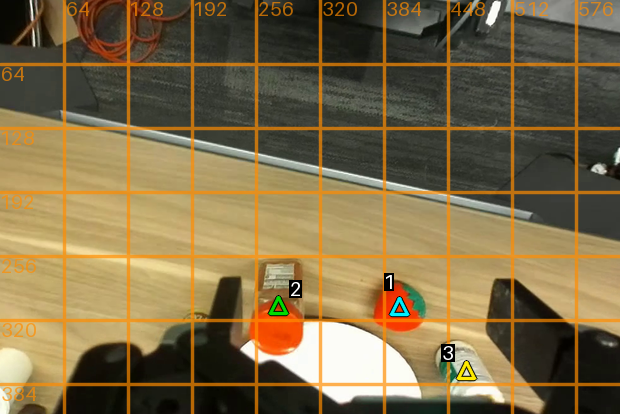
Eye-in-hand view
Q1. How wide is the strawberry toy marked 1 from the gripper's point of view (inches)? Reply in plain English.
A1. Close to 1.9in.

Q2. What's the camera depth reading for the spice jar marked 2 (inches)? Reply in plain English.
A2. 14.5in from the camera.

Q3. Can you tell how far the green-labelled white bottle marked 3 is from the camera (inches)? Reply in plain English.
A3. 17.0in.

